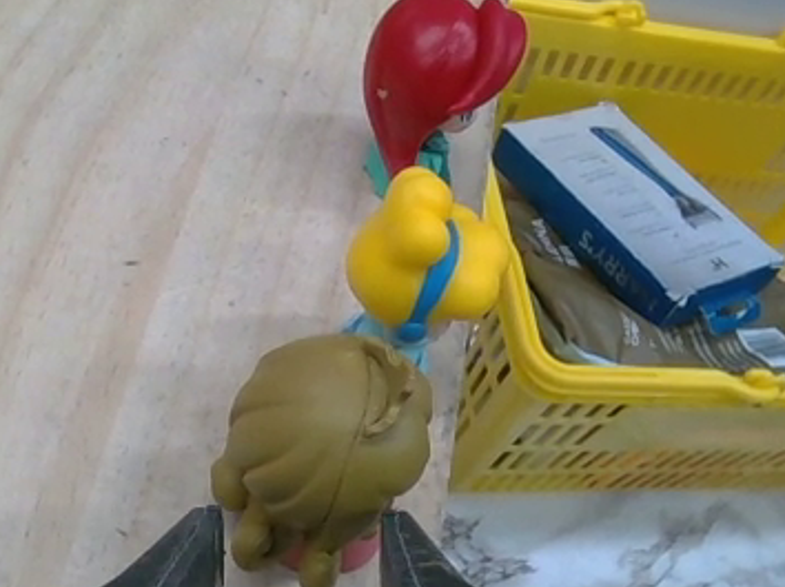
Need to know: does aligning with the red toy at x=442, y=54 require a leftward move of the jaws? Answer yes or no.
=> no
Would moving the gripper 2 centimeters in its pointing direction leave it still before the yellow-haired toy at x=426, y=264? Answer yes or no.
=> yes
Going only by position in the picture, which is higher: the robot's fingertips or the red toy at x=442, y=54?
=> The red toy at x=442, y=54 is higher in the picture.
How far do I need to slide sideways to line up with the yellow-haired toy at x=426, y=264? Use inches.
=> 0.9 inches right, approximately.
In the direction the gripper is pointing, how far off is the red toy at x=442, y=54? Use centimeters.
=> Still 11.1 centimeters.
